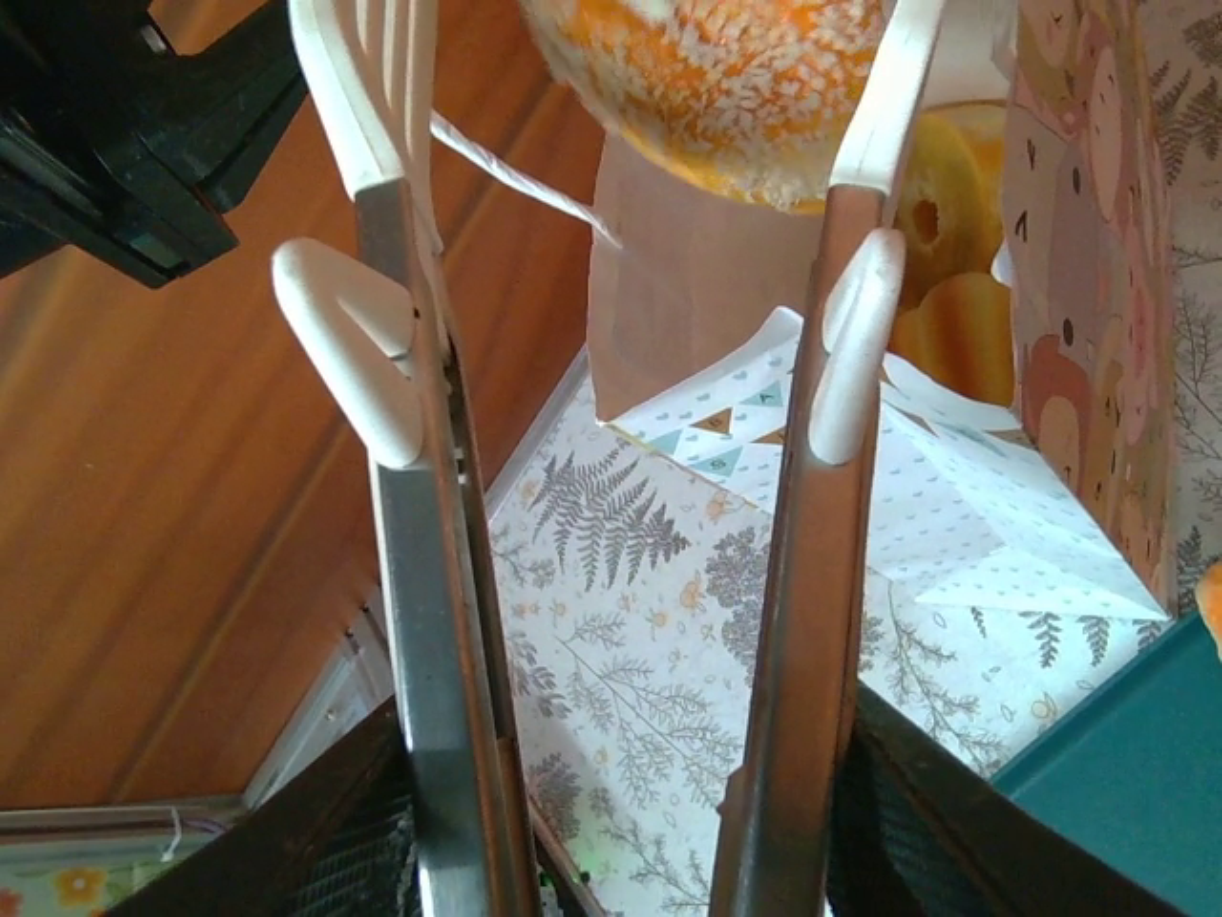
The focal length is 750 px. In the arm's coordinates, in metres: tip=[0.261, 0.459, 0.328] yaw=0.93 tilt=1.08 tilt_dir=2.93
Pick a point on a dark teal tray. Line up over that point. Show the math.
Dark teal tray: at (1121, 778)
Going straight down, the gripper lands at: (629, 714)
Error right in the image ≈ 0.016 m
Error up in the image ≈ 0.003 m
Image right, in the arm's axes = (cos(yaw), sin(yaw)) = (cos(0.93), sin(0.93)) = (0.598, 0.802)
Image up, in the arm's axes = (-sin(yaw), cos(yaw)) = (-0.802, 0.598)
Move = error right × image right + error up × image up = 0.016 × (0.598, 0.802) + 0.003 × (-0.802, 0.598) = (0.007, 0.015) m
New position = tip + move = (0.261, 0.459) + (0.007, 0.015) = (0.268, 0.474) m
Distance to move = √(0.007² + 0.015²) = 0.017 m
Already lined up (within 0.02 m)? 0.017 < 0.02, so yes
